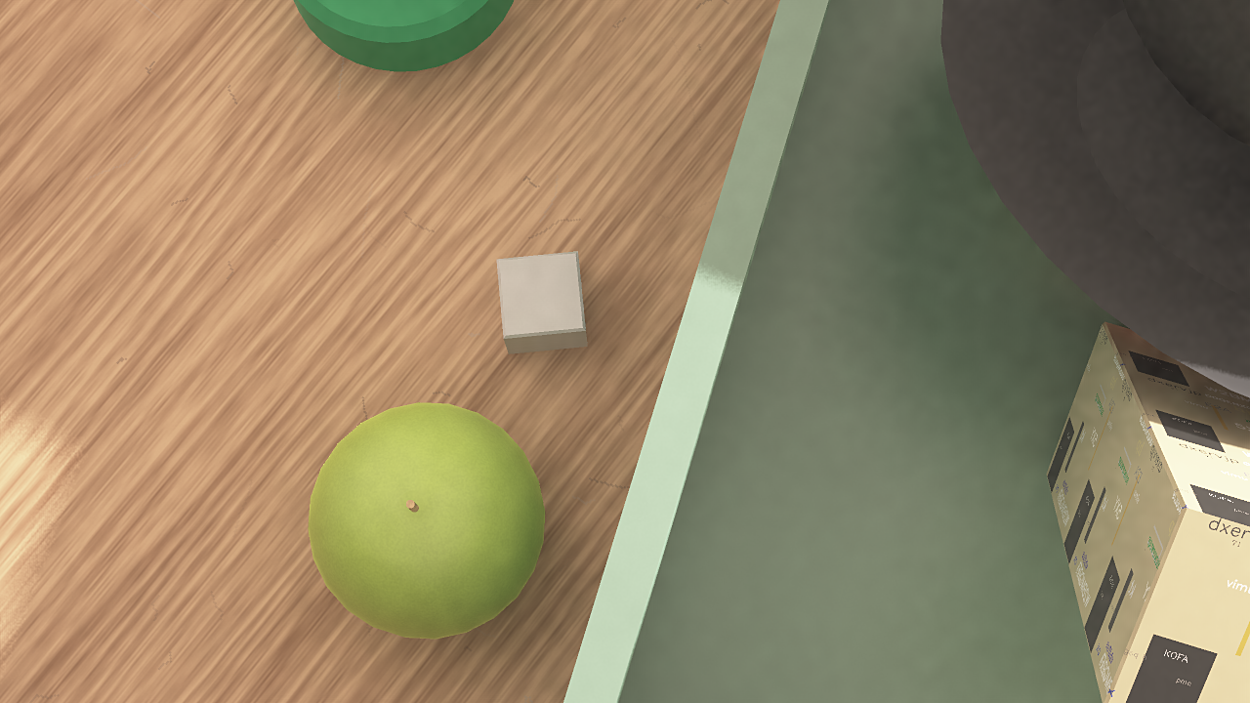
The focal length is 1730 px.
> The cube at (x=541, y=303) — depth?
From the viewpoint of this photo, the cube at (x=541, y=303) is 563 mm away.
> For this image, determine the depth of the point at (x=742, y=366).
The depth at the point at (x=742, y=366) is 583 mm.
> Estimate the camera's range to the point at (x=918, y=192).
The distance between the lens and the point at (x=918, y=192) is 595 mm.
